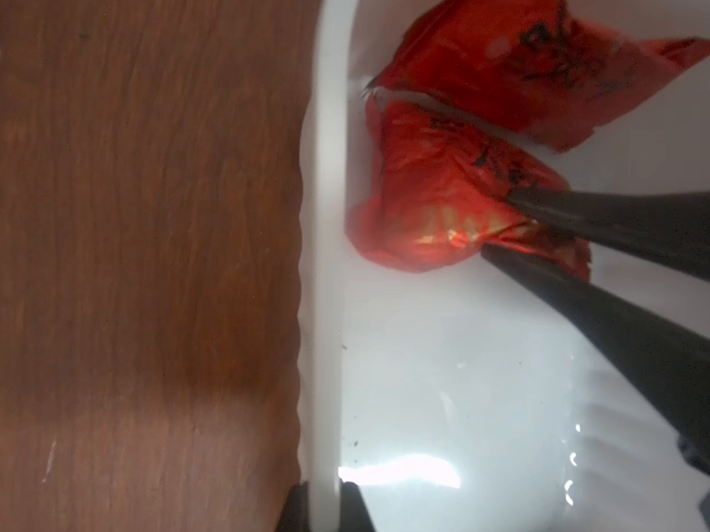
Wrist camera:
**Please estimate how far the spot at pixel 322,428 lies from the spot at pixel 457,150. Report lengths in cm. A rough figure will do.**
8 cm.

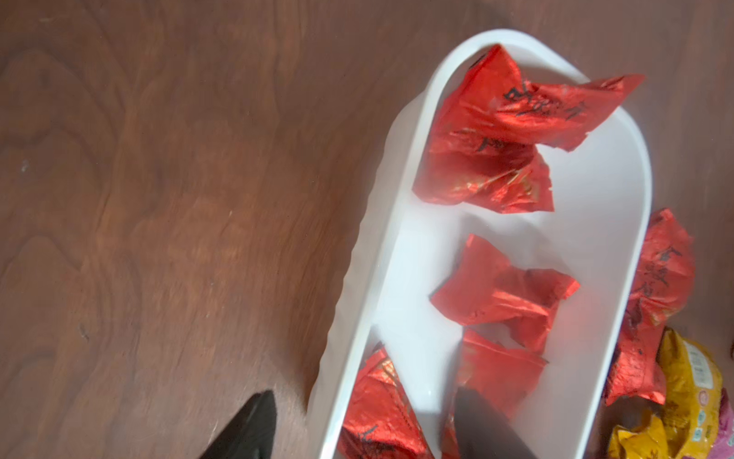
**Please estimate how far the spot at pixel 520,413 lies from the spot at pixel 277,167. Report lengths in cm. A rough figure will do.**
23 cm.

